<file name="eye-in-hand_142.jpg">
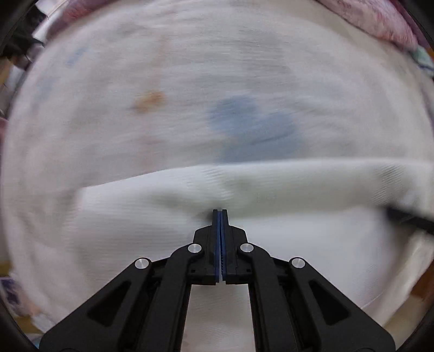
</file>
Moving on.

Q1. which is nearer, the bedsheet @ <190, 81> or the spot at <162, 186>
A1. Going with the spot at <162, 186>.

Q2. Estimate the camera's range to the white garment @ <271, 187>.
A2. 12.8 cm.

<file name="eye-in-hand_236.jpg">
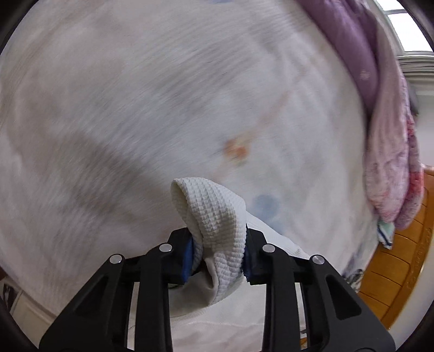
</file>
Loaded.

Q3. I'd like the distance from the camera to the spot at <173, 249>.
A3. That's 7.6 cm.

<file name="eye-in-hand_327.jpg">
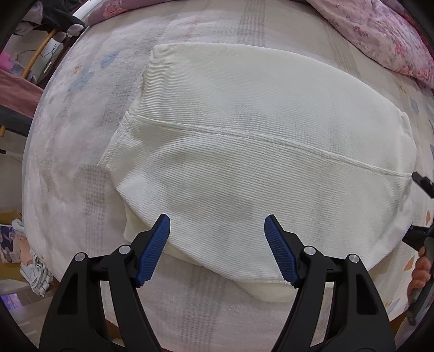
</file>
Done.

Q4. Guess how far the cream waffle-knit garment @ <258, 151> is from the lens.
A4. About 16.9 cm from the camera.

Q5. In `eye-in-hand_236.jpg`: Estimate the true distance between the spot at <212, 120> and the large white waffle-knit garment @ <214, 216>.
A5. Looks like 13.8 cm.

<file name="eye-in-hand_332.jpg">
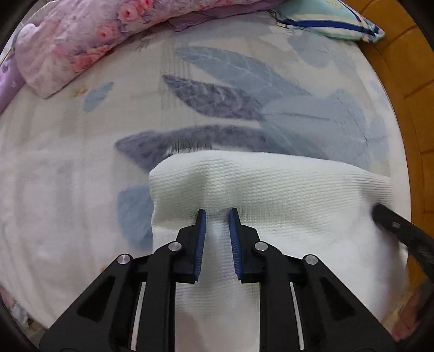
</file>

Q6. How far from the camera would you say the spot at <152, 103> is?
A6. Estimated at 20.8 cm.

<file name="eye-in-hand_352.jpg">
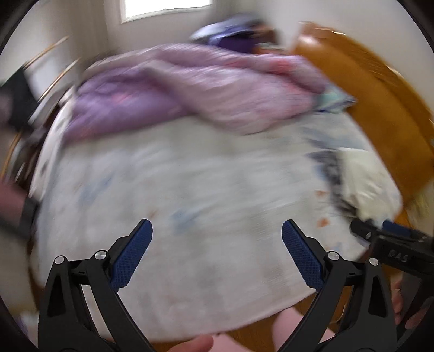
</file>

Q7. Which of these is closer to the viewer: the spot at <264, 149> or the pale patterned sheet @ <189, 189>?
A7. The pale patterned sheet @ <189, 189> is nearer.

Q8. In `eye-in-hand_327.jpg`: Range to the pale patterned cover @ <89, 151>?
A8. Maybe 23.3 cm.

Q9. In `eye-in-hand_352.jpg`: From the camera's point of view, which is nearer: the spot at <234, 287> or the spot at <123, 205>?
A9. The spot at <234, 287> is closest.

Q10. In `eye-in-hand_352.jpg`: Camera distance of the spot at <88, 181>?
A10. 57.4 cm.

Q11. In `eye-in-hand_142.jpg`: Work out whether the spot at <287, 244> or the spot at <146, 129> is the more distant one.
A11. That would be the spot at <146, 129>.

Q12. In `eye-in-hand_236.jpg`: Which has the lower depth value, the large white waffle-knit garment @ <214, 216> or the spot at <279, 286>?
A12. The spot at <279, 286>, it seems.

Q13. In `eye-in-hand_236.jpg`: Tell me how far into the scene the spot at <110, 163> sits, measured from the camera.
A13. The camera is 15.9 cm from the spot at <110, 163>.

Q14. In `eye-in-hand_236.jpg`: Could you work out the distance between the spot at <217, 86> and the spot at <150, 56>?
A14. Roughly 9.8 cm in a straight line.

